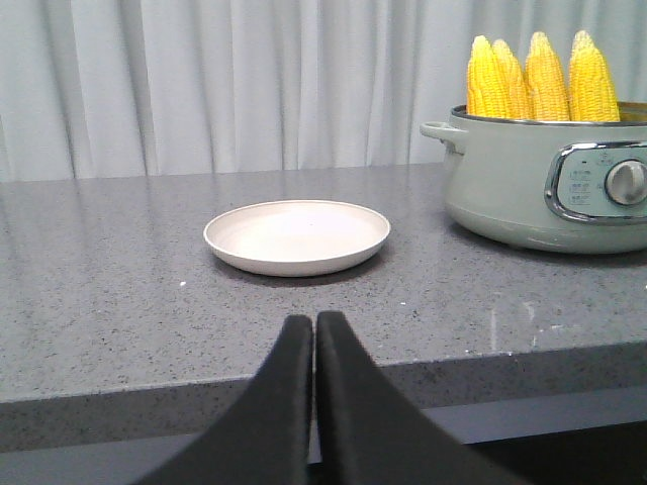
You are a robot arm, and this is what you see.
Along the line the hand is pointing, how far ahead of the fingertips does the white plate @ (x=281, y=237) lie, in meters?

0.416

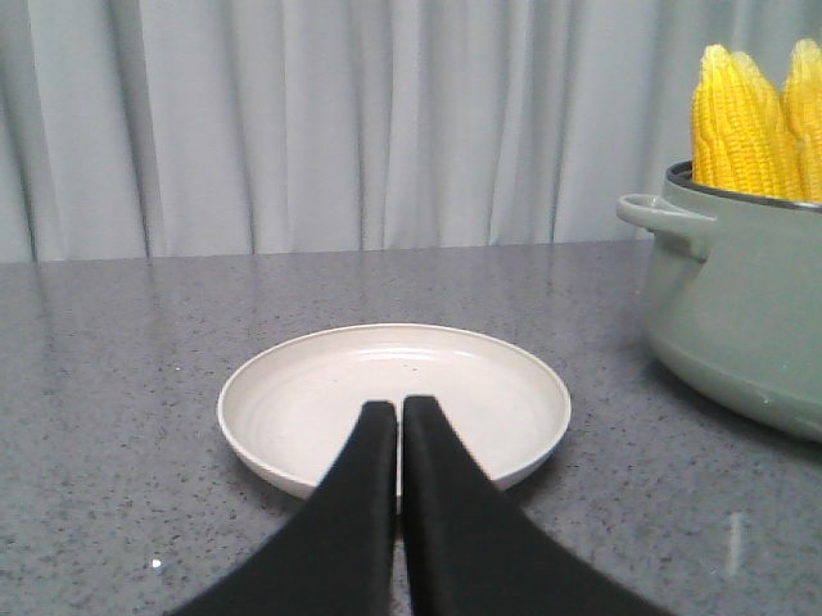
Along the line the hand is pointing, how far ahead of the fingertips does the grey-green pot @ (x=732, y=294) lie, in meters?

0.222

